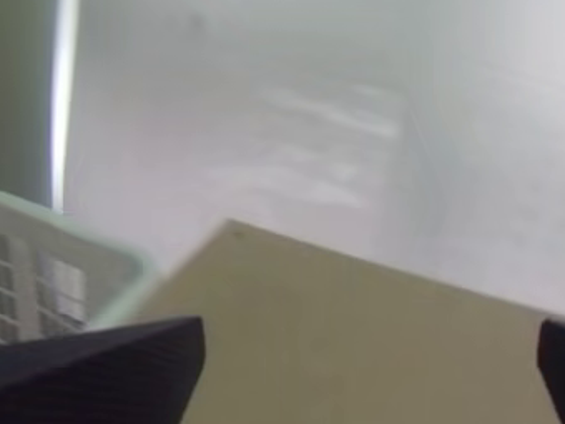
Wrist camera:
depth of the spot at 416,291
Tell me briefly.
About 0.547 m from the camera.

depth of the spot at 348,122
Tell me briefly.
About 0.664 m from the camera.

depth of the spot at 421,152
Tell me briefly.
About 0.647 m from the camera.

